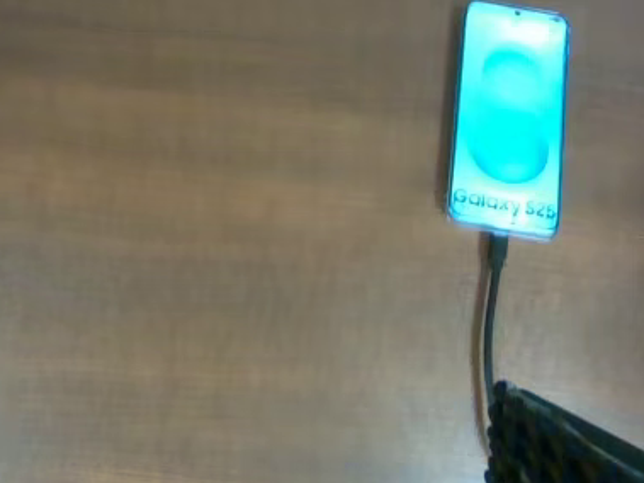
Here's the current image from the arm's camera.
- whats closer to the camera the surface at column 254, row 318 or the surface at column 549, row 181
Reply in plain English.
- Comparing the surface at column 254, row 318 and the surface at column 549, row 181, the smaller distance from the camera belongs to the surface at column 254, row 318.
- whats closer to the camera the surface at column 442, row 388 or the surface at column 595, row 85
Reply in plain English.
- Comparing the surface at column 442, row 388 and the surface at column 595, row 85, the smaller distance from the camera belongs to the surface at column 442, row 388.
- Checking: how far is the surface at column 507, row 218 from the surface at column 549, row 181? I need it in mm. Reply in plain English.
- The distance from the surface at column 507, row 218 to the surface at column 549, row 181 is 38 millimeters.
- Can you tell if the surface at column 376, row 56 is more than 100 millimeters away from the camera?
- yes
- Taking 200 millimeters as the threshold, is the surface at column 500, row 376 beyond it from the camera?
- yes
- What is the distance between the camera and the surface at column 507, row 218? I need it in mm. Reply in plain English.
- The estimated depth of the surface at column 507, row 218 from the camera is 349 millimeters.
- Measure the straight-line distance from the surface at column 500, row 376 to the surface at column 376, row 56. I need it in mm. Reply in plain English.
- Straight-line distance, the surface at column 500, row 376 to the surface at column 376, row 56: 206 millimeters.
